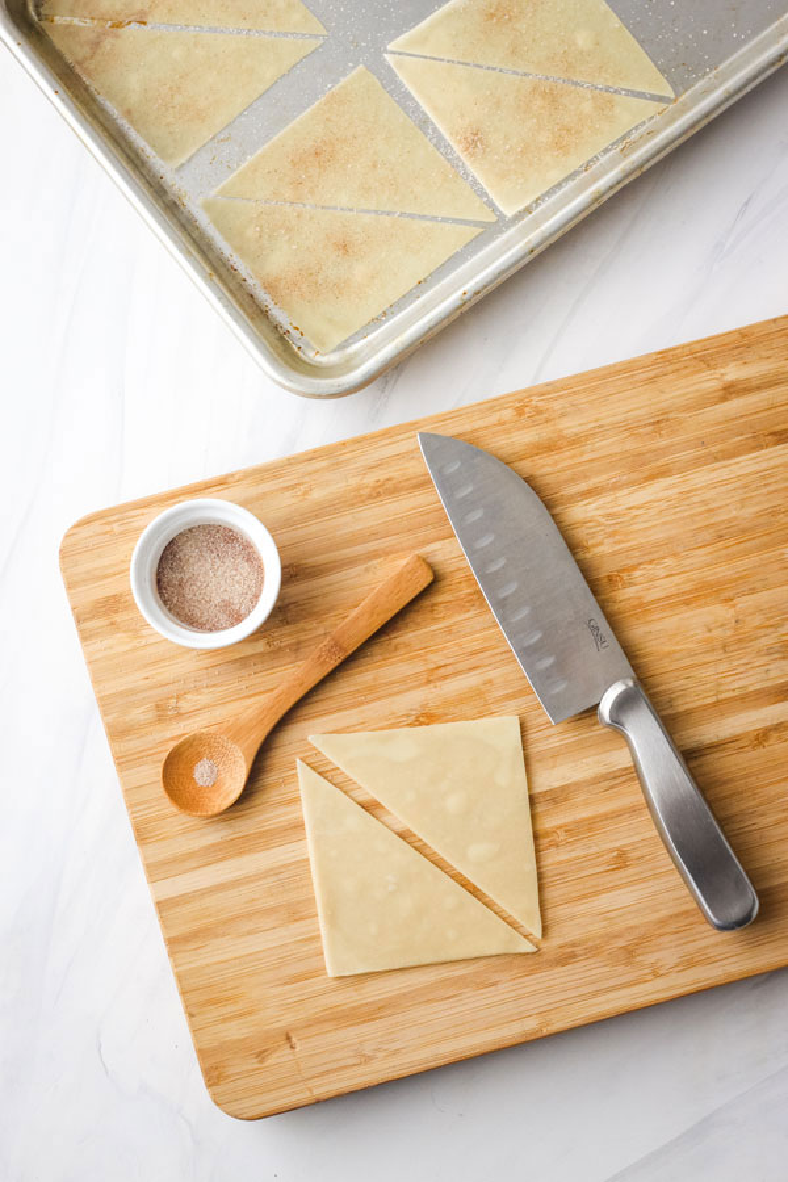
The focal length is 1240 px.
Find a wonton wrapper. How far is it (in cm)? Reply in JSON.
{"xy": [388, 893], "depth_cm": 52.4}
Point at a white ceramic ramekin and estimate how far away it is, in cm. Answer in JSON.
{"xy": [166, 536], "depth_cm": 51.6}
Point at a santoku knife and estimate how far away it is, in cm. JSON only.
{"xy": [581, 657], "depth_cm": 52.6}
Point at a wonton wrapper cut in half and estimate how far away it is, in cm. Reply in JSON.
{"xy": [177, 76], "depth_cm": 58.2}
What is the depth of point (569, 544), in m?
0.541
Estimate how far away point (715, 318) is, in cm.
59.7
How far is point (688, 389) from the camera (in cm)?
54.5
